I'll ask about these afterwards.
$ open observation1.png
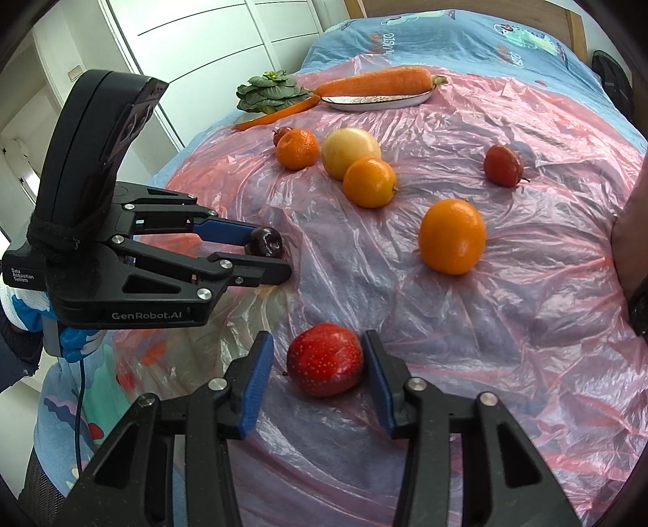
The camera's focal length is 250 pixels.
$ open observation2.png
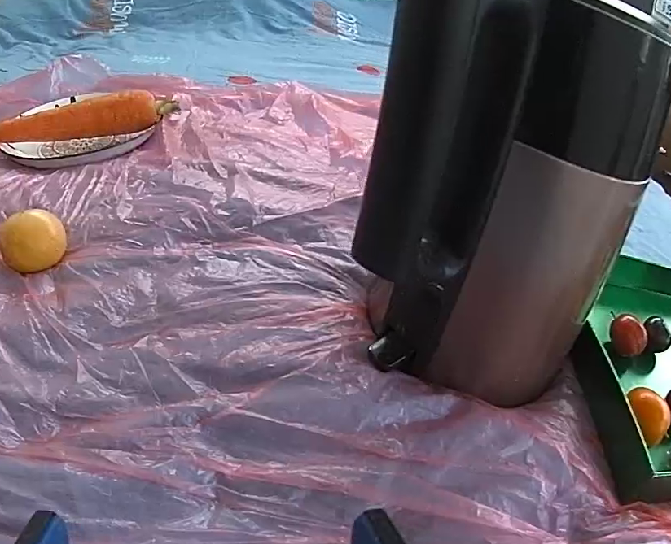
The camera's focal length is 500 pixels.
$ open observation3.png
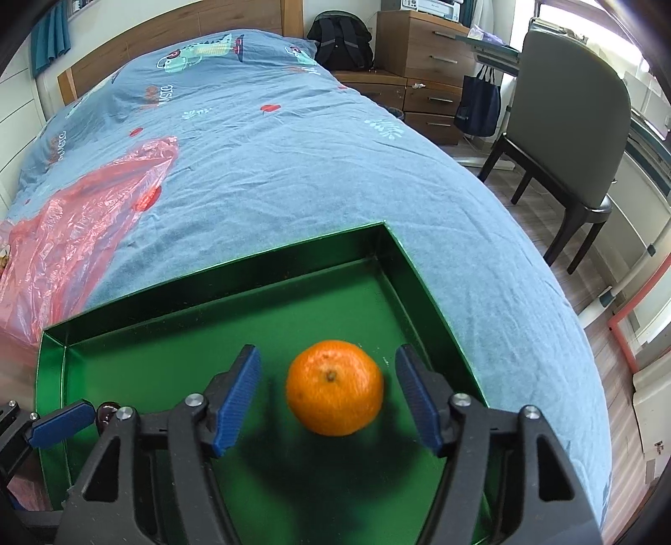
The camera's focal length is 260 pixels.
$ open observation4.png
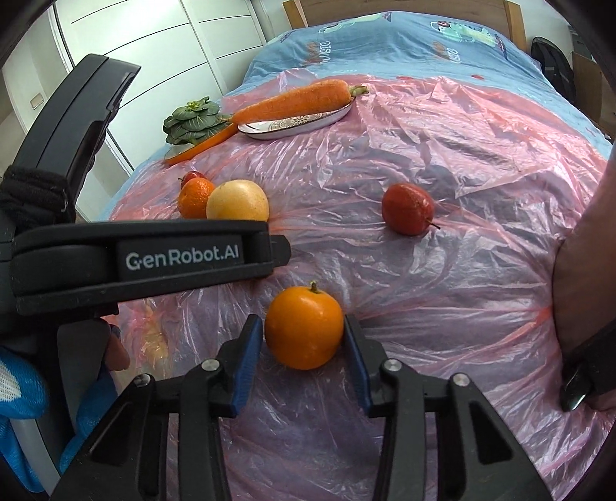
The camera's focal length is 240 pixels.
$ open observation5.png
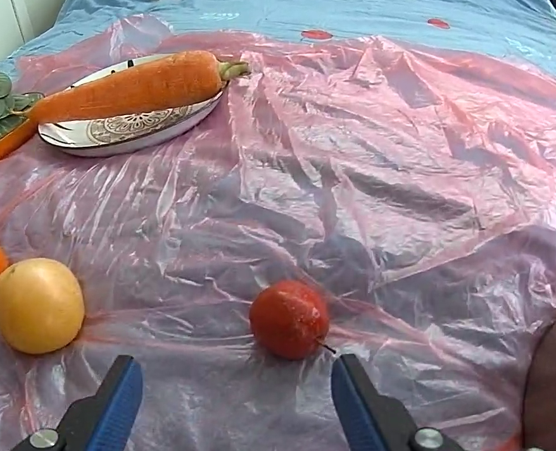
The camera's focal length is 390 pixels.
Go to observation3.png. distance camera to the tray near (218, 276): 15 cm.
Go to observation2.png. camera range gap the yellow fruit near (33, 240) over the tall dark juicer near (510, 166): 9 cm.
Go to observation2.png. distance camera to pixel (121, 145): 47 cm.
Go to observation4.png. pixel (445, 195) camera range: 13 cm.
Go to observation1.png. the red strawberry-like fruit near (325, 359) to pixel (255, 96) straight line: 45 cm.
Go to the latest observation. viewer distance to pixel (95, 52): 44 cm.
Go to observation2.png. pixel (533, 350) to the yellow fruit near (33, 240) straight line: 33 cm.
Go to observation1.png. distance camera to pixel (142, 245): 10 cm.
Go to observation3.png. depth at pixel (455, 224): 20 cm.
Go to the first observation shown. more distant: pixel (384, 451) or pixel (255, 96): Pixel (255, 96).
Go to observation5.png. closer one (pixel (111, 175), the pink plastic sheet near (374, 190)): The pink plastic sheet near (374, 190).
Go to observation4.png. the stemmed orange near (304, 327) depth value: 10 cm.
